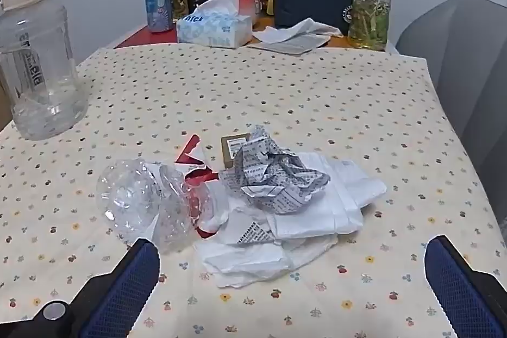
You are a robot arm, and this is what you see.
I need to know whether the crumpled printed paper ball is too wide for fingers that open to 8 cm. Is it? Answer: no
Going by the photo, to move the crumpled printed paper ball to where the red scrap is, would you go right or left? Answer: left
